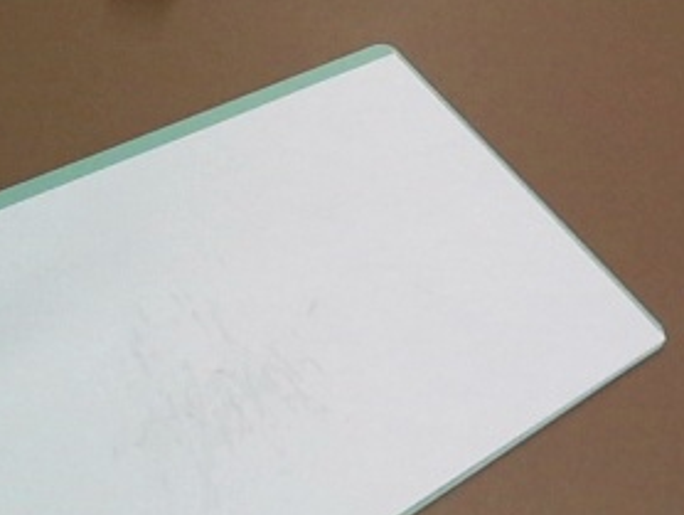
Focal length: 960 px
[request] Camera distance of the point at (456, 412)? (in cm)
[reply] around 37.8 cm
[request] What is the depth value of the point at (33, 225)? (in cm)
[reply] around 43.1 cm
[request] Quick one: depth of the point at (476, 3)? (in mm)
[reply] around 535 mm
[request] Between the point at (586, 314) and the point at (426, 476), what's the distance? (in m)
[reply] around 0.105 m
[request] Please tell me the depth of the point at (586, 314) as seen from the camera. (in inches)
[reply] around 16.0 in
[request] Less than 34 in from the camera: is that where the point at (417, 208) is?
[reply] yes
